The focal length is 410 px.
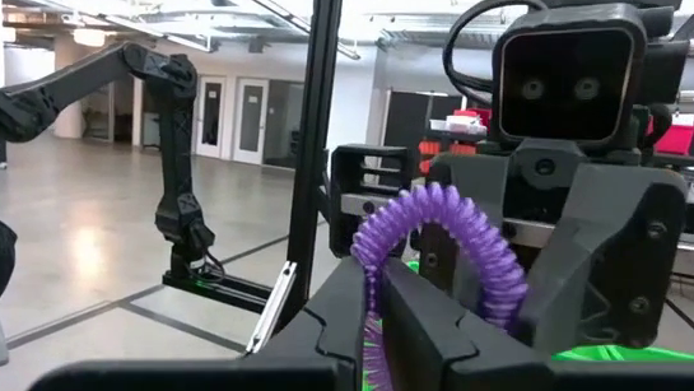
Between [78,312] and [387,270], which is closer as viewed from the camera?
[387,270]

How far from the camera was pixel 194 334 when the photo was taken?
208.2 centimetres

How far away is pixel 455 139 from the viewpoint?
2.46m

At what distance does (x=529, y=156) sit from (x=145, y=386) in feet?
0.53

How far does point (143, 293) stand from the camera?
2.43m

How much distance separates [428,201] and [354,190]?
0.10 m

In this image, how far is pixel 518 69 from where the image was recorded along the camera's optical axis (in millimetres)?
169

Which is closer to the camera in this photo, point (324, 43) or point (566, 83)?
point (566, 83)

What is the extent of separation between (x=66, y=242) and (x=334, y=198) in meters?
3.58

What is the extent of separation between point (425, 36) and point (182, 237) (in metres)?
4.78

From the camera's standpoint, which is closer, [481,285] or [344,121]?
[481,285]

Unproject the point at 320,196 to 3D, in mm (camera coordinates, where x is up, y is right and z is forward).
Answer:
(-2, -43, 648)

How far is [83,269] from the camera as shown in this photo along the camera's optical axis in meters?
2.61

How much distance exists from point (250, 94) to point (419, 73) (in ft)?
7.16

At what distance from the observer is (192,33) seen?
17.059 feet

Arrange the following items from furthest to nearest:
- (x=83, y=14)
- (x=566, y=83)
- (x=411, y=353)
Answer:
(x=83, y=14) → (x=566, y=83) → (x=411, y=353)

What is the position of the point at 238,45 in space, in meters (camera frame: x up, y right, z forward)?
(1.942, -1.406, 5.252)

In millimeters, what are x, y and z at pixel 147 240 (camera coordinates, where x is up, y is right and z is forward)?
(-373, -1676, 3331)

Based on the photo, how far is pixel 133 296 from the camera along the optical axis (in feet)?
7.77

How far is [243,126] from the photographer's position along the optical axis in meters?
5.43

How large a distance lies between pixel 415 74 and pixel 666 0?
16.632 feet

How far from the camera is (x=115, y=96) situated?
558.3cm

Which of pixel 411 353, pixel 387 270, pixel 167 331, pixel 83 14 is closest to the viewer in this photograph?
pixel 411 353
